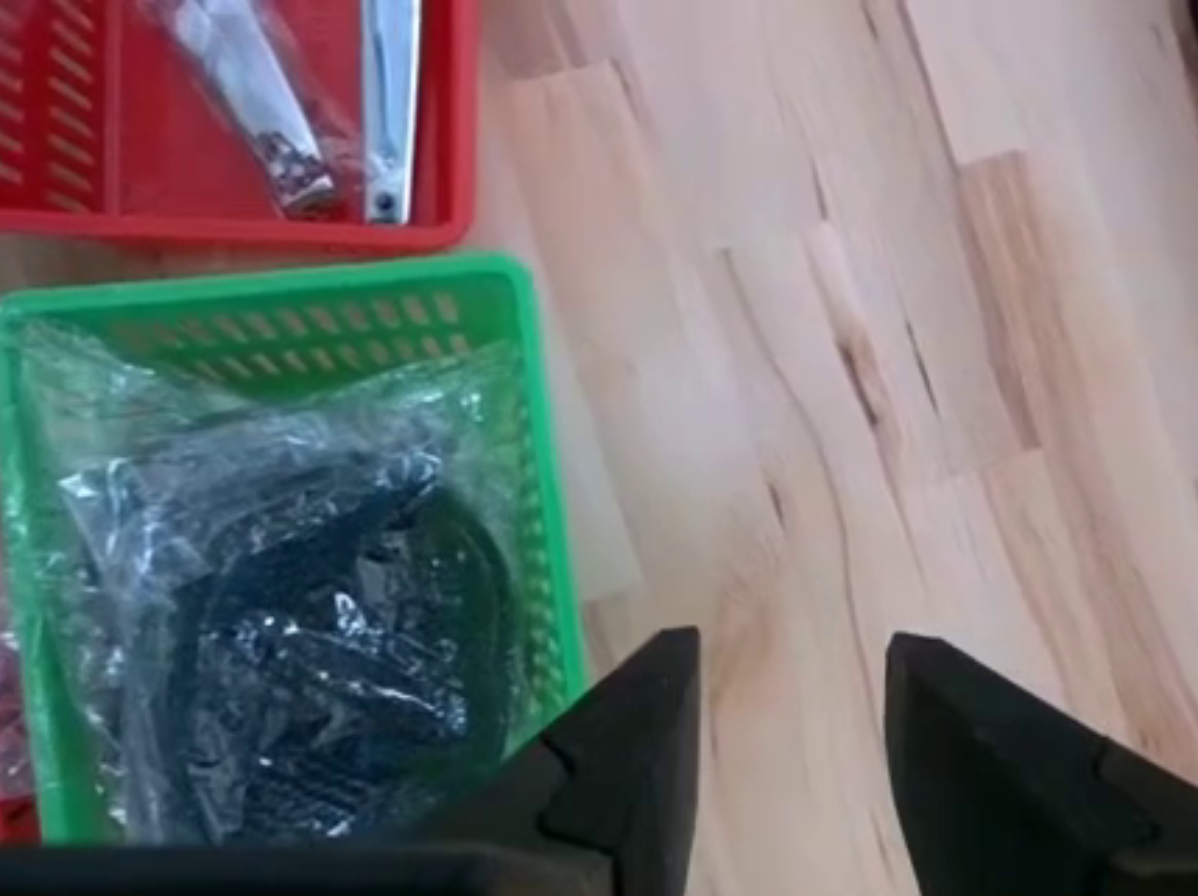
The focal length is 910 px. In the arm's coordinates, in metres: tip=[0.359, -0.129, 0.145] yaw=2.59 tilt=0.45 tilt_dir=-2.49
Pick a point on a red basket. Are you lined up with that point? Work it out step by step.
Red basket: pixel (71, 140)
Going straight down, the gripper lands at: (653, 601)
Error right in the image: about -0.150 m
Error up in the image: about 0.116 m
Image right, in the arm's axes = (cos(yaw), sin(yaw)) = (cos(2.59), sin(2.59)) = (-0.852, 0.524)
Image up, in the arm's axes = (-sin(yaw), cos(yaw)) = (-0.524, -0.852)
Move = error right * image right + error up * image up = -0.150 * (-0.852, 0.524) + 0.116 * (-0.524, -0.852) = (0.067, -0.177) m
Target = tip + move = (0.359, -0.129) + (0.067, -0.177) = (0.426, -0.306) m
Distance to move = sqrt(0.067^2 + (-0.177)^2) = 0.189 m
Lined up (within 0.02 m)? 0.189 >= 0.02, so no
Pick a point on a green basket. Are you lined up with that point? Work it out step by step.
Green basket: pixel (289, 333)
Going straight down, the gripper lands at: (653, 601)
Error right in the image: about -0.089 m
Error up in the image: about 0.063 m
Image right, in the arm's axes = (cos(yaw), sin(yaw)) = (cos(2.59), sin(2.59)) = (-0.852, 0.524)
Image up, in the arm's axes = (-sin(yaw), cos(yaw)) = (-0.524, -0.852)
Move = error right * image right + error up * image up = -0.089 * (-0.852, 0.524) + 0.063 * (-0.524, -0.852) = (0.043, -0.100) m
Target = tip + move = (0.359, -0.129) + (0.043, -0.100) = (0.402, -0.229) m
Distance to move = sqrt(0.043^2 + (-0.100)^2) = 0.109 m
Lined up (within 0.02 m)? 0.109 >= 0.02, so no
